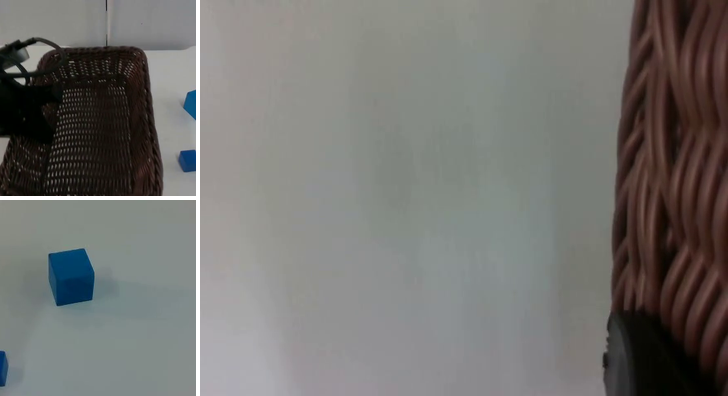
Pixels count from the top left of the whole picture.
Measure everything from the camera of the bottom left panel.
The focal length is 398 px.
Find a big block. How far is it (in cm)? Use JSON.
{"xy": [71, 276], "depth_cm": 48.7}
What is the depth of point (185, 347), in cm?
48.0
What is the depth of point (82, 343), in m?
0.483
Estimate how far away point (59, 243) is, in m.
0.606
